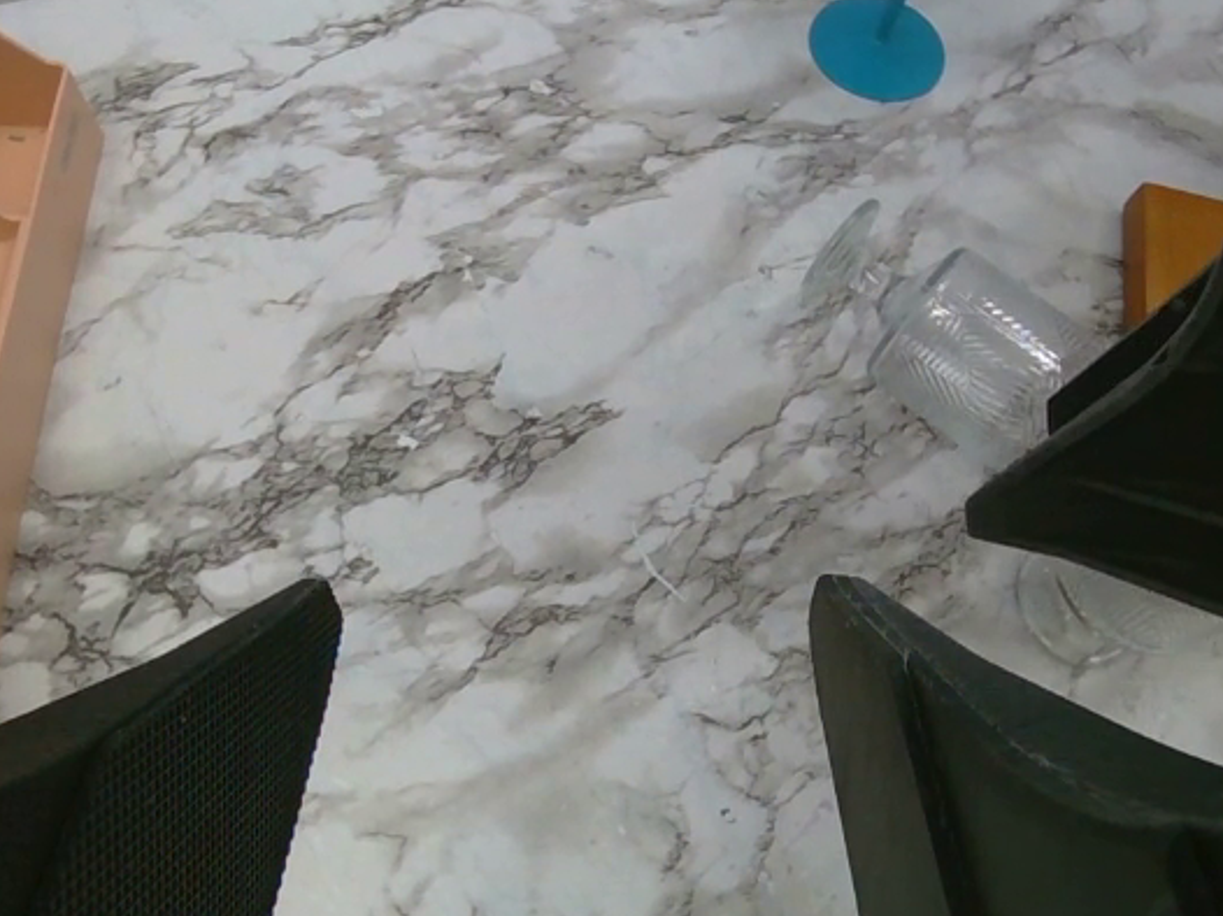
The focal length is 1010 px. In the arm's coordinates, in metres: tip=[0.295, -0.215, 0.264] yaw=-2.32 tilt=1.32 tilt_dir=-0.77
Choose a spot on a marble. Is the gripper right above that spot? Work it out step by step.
Marble: pixel (456, 380)
Spot straight below the gripper: (533, 812)
Error right in the image ≈ -0.040 m
Error up in the image ≈ 0.179 m
Image right, in the arm's axes = (cos(yaw), sin(yaw)) = (cos(-2.32), sin(-2.32)) = (-0.681, -0.732)
Image up, in the arm's axes = (-sin(yaw), cos(yaw)) = (0.732, -0.681)
Move = error right × image right + error up × image up = -0.040 × (-0.681, -0.732) + 0.179 × (0.732, -0.681) = (0.158, -0.093) m
New position = tip + move = (0.295, -0.215) + (0.158, -0.093) = (0.453, -0.308) m
Distance to move = √(0.158² + (-0.093)²) = 0.183 m
Lined up (within 0.02 m)? 0.183 ≥ 0.02, so no
